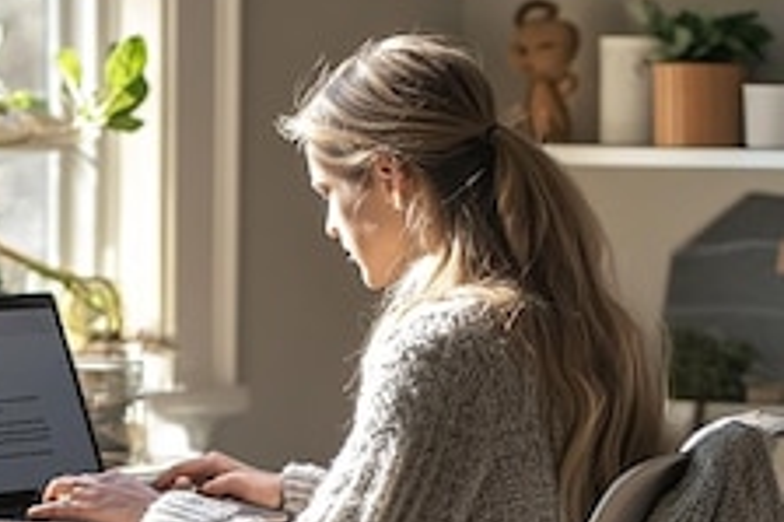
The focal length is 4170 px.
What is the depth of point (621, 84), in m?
5.363
